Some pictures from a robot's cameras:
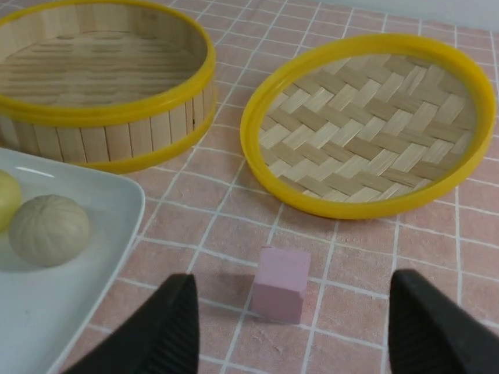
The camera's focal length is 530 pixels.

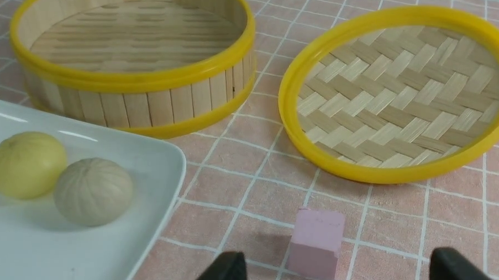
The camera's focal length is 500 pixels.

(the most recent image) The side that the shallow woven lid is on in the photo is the right.
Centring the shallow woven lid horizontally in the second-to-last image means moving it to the left.
